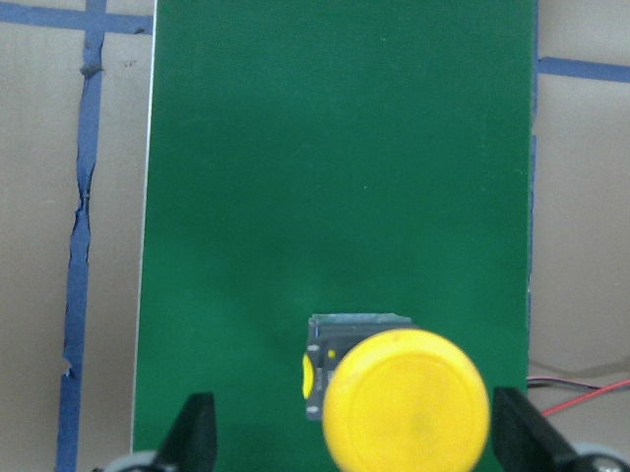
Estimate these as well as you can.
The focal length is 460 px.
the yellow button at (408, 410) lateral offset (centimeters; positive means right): 1.0
